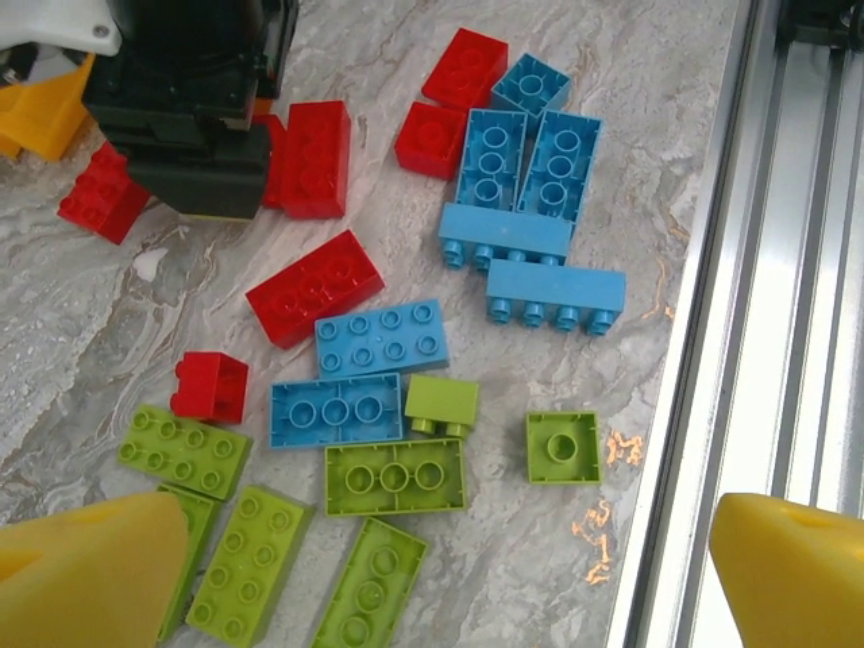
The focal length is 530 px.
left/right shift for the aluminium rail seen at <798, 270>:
Right by 18.2 cm
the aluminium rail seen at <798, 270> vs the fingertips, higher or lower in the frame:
Higher
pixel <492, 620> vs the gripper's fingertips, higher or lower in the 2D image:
Lower
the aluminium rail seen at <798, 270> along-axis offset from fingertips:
19.0 cm
